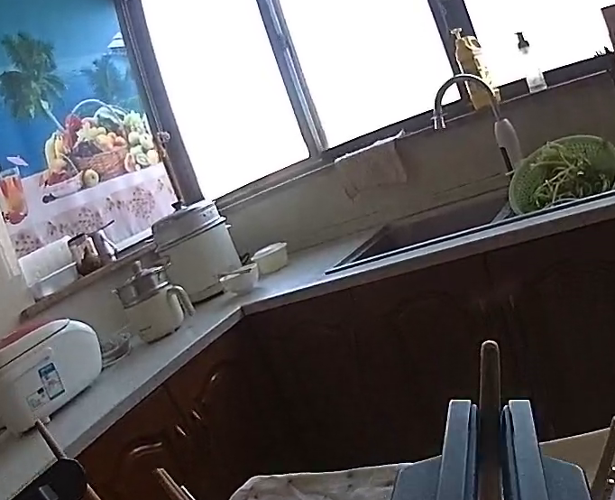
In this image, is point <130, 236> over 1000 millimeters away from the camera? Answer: yes
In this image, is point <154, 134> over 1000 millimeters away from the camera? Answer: yes
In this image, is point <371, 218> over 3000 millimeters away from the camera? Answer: no
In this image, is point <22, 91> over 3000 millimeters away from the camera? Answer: no
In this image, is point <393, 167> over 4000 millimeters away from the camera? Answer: no
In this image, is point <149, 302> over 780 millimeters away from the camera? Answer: yes
